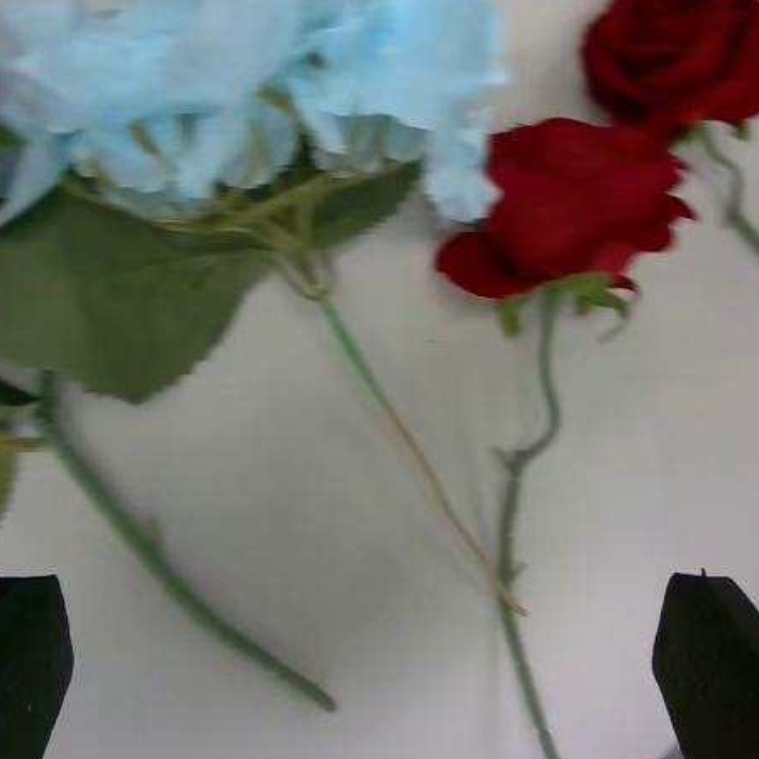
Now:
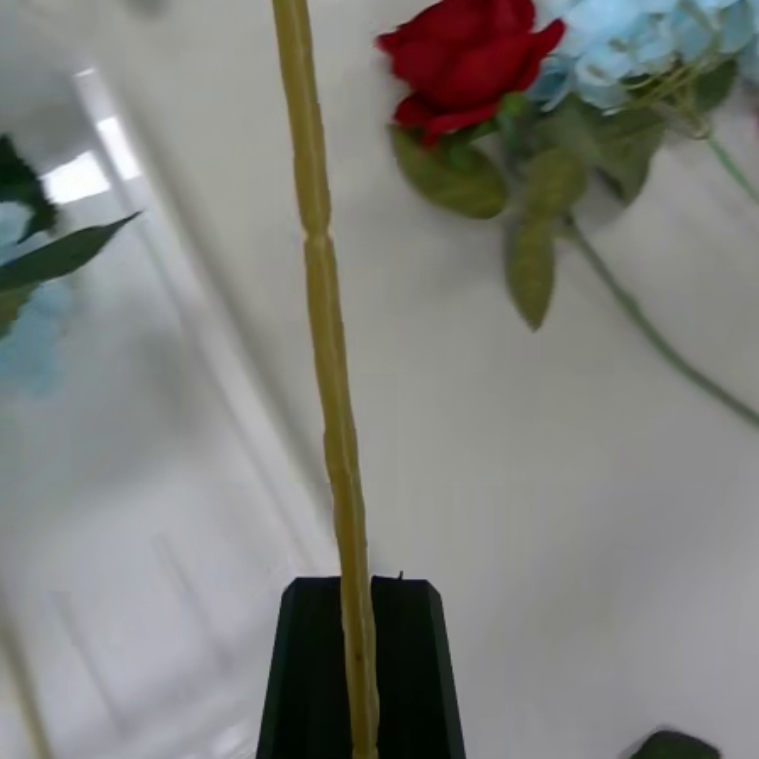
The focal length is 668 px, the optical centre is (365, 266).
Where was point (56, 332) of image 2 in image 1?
out of view
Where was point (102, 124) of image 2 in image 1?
out of view
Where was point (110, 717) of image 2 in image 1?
out of view
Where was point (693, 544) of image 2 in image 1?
out of view
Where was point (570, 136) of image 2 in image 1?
[18, 294]
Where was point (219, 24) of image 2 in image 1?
out of view
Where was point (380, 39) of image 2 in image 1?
out of view
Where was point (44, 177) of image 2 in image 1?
out of view
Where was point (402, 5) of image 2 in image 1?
out of view
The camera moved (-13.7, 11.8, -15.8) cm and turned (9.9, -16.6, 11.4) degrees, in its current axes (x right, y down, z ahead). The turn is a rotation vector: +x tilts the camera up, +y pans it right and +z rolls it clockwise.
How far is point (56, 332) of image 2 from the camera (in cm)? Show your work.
Same point in image 1: out of view, so can't triangulate
Depth by eye ≈ 31.3 cm
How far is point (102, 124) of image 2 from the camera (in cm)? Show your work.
Same point in image 1: out of view, so can't triangulate
Depth by eye ≈ 34.0 cm
